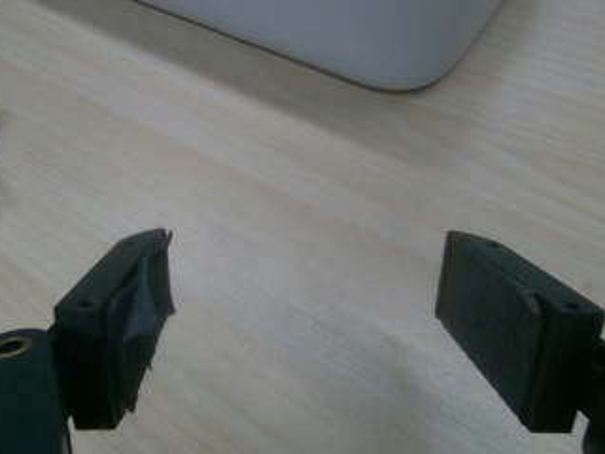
How much further away from here is pixel (535, 252) than pixel (87, 379)? (Unit: cm) A rough figure will do. Reply in plain English.
Answer:
Roughly 9 centimeters farther from the camera.
Which one is more distant from the lens: pixel (63, 337) or pixel (299, 106)? Reply in plain English.
Answer:
The farther one is pixel (299, 106).
Quick one: depth of pixel (380, 29)? (Unit: cm) A rough figure will do. Reply in plain English.
Answer:
Looks like 16 centimeters.
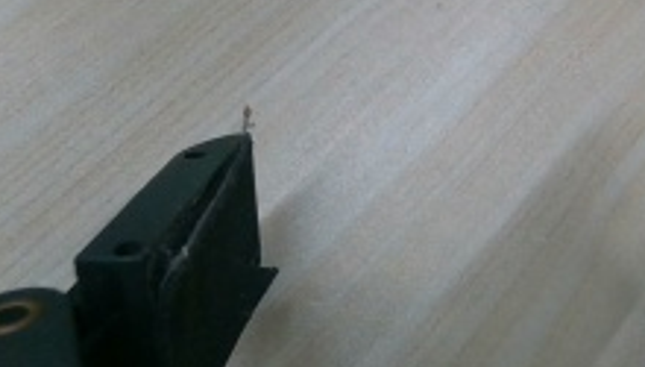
Quick one: depth of pixel (203, 80)? (Unit: cm) A rough figure will do. Reply in plain English.
Answer:
Looks like 13 centimeters.
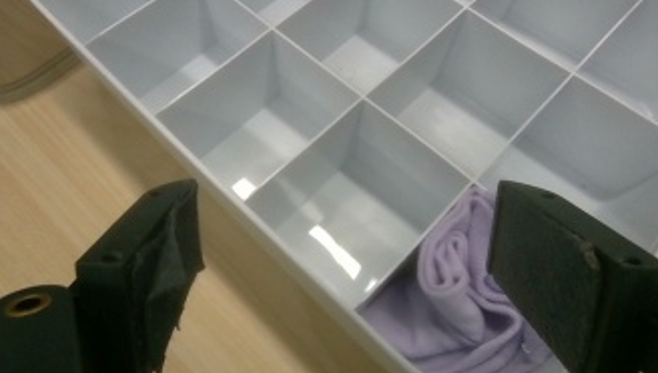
Quick one: depth of pixel (81, 5)? (Unit: cm) A rough figure will do. Reply in plain English.
Answer:
Looks like 25 centimeters.
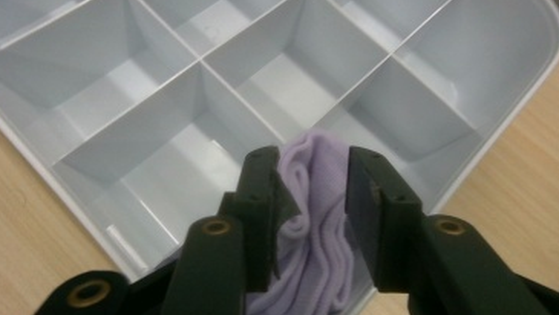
Quick one: depth of pixel (80, 190)? (Unit: cm) A rough figure will do. Reply in plain English.
Answer:
Looks like 13 centimeters.
